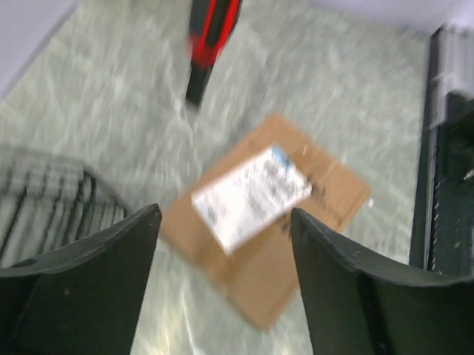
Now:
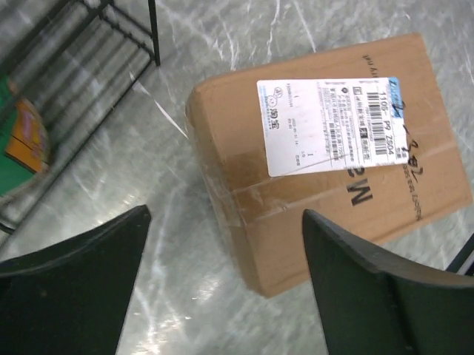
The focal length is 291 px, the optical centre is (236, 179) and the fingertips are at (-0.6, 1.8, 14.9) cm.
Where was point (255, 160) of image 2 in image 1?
[213, 246]
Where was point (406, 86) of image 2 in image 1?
[285, 144]
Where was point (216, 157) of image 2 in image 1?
[190, 258]
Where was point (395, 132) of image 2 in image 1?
[293, 177]
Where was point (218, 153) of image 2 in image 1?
[189, 255]
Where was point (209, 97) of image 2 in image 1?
[167, 224]
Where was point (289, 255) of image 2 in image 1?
[266, 293]
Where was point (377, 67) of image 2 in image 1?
[261, 144]
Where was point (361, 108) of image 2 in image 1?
[264, 175]
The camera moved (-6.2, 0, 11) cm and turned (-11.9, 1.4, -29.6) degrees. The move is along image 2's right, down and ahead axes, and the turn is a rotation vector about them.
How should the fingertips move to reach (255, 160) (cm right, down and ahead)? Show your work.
Same point in image 1: (213, 246)
Lens distortion: small
Corrected for the turn = (213, 246) rotated by (11.9, -1.4, 29.6) degrees = (192, 166)
Parallax in x = 192 - 255 = -63 px
Pixels from centre = 192 - 236 = -44 px
Depth = (focal length · move right - pixels from centre · move ahead) / parallax = (291 · (-6.2) - (-44) · 11) / (-63) = (-1804.2 - (-484)) / (-63) = -1320.2 / (-63) = 21.0 cm
Right of the camera = (x - centre x) · depth / focal length = (255 - 236) · 21.0 / 291 = 1.4 cm
Down from the camera = (y - centre y) · depth / focal length = (160 - 179) · 21.0 / 291 = -1.4 cm
Offset = (right, down, depth) - fingertips = (1.4, -1.4, 21.0) - (-0.6, 1.8, 14.9) = (2.0, -3.2, 6.1) cm
Would the fingertips close on that exact spot? no
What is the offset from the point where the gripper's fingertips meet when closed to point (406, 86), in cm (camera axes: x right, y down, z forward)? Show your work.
Same point in image 1: (285, 144)
Lens distortion: small
Corrected for the turn = (285, 144) rotated by (11.9, -1.4, 29.6) degrees = (307, 112)
Parallax in x = 307 - 406 = -99 px
Pixels from centre = 307 - 236 = 71 px
Depth = (focal length · move right - pixels from centre · move ahead) / parallax = (291 · (-6.2) - 71 · 11) / (-99) = (-1804.2 - 781) / (-99) = -2585.2 / (-99) = 26.1 cm
Right of the camera ≈ 15.5 cm
Down from the camera ≈ -8.5 cm
Offset = (right, down, depth) - fingertips = (15.5, -8.5, 26.1) - (-0.6, 1.8, 14.9) = (16.1, -10.3, 11.2) cm
Would the fingertips close on that exact spot? no
